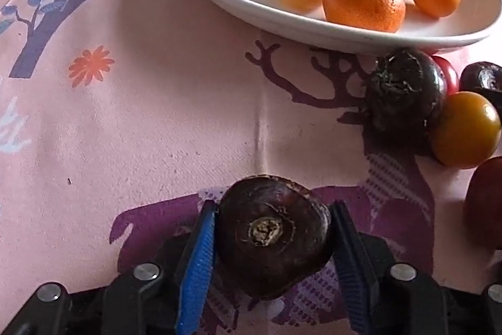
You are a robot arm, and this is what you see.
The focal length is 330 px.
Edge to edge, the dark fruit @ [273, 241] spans 0.038 m.
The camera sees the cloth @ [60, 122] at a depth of 0.155 m.
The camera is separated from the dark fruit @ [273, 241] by 0.098 m.
